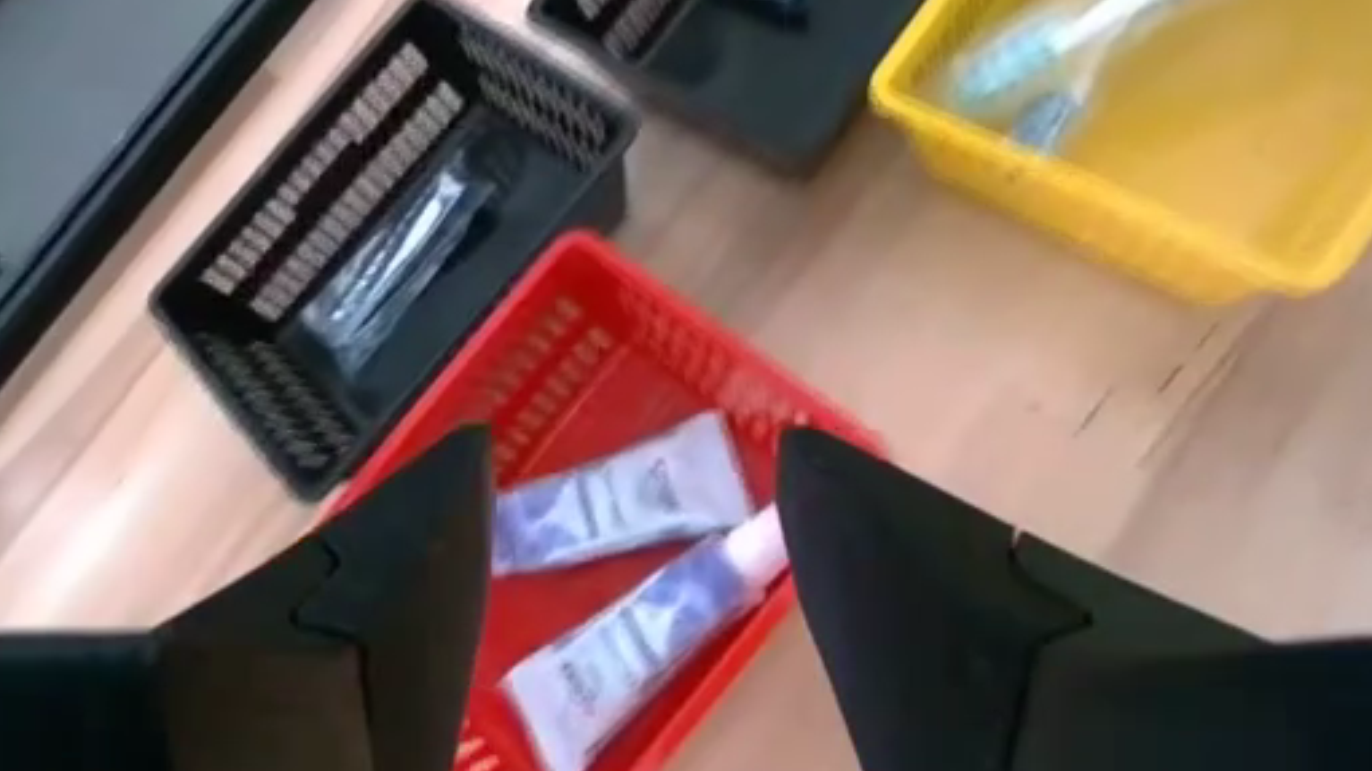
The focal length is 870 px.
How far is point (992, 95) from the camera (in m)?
0.242
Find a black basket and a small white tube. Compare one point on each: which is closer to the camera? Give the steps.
Black basket: at (444, 79), depth ≈ 34.0 cm
Small white tube: at (659, 495), depth ≈ 26.7 cm
Compare the depths: 26.7 < 34.0
Answer: small white tube
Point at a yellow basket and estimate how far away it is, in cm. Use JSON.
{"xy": [1228, 181], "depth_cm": 25.0}
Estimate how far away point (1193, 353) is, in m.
0.240
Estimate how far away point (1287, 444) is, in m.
0.226
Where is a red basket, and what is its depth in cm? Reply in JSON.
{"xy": [594, 361], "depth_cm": 29.2}
